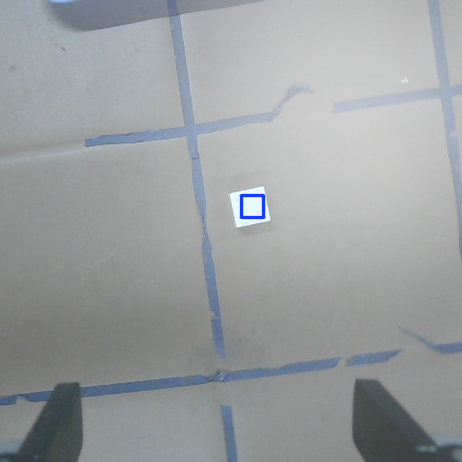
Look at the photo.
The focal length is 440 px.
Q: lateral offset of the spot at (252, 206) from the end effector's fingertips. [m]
Right by 0.052 m.
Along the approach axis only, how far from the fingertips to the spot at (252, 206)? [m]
0.254 m.
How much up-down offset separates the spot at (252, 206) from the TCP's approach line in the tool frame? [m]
Up by 0.058 m.
